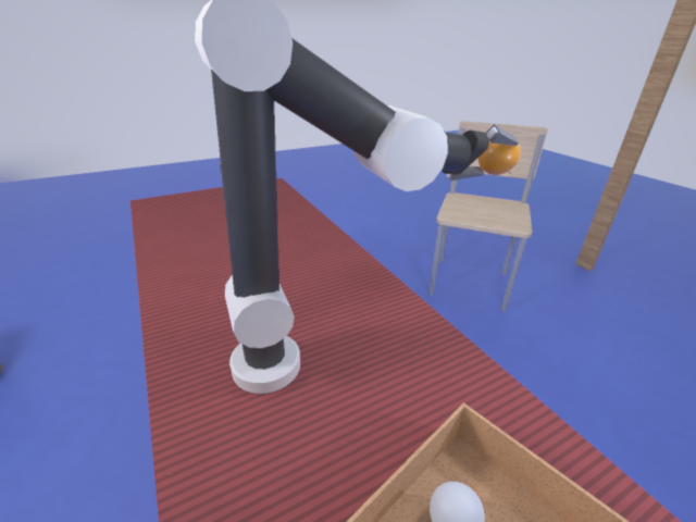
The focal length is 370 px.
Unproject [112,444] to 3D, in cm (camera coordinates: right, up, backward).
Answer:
(-81.4, -63.3, -128.4)

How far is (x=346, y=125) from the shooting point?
1.578ft

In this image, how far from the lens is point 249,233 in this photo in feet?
1.75

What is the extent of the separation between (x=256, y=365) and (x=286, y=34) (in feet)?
1.70

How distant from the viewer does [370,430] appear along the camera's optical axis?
0.61 metres

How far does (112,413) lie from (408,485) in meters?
1.32

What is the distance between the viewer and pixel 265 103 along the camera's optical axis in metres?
0.46

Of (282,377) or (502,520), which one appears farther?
(282,377)

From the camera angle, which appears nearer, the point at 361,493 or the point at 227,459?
the point at 361,493

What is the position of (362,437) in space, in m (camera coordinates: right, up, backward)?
(0.024, -0.284, -0.598)

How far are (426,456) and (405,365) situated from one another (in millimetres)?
214

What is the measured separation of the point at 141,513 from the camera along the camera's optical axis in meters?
1.10

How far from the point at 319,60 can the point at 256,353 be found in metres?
0.47

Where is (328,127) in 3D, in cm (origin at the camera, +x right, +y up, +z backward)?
(-2.5, 17.5, -48.8)

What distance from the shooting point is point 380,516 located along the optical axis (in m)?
0.49

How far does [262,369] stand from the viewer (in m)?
0.67

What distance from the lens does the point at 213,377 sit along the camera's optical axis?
0.70 metres

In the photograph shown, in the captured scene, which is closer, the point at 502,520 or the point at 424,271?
the point at 502,520

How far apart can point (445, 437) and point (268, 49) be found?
0.57 meters

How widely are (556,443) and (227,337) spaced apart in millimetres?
635

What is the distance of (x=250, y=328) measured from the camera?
596 millimetres

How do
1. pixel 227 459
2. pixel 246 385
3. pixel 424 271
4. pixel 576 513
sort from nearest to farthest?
1. pixel 576 513
2. pixel 227 459
3. pixel 246 385
4. pixel 424 271

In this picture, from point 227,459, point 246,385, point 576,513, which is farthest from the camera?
point 246,385
